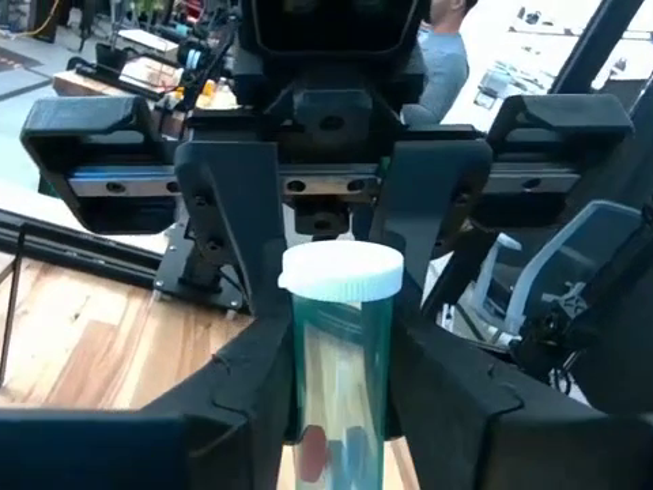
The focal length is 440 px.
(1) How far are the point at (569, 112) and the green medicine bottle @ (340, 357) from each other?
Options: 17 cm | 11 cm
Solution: 11 cm
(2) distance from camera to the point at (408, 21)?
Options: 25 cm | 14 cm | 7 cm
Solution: 14 cm
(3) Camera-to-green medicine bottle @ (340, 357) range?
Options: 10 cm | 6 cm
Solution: 10 cm
